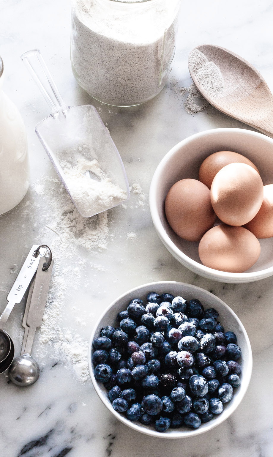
The distance of the glass flour scoop near (78, 146) from the metal measuring spoon near (30, 323) is about 7 inches.
Seen from the camera, the glass flour scoop lies at a depth of 23 inches.
The distance from the camera to the brown egg near (189, 209) comes out to 20 inches.
From the viewpoint of this photo, the white ceramic bowl of blueberries near (170, 359) is 19 inches away.
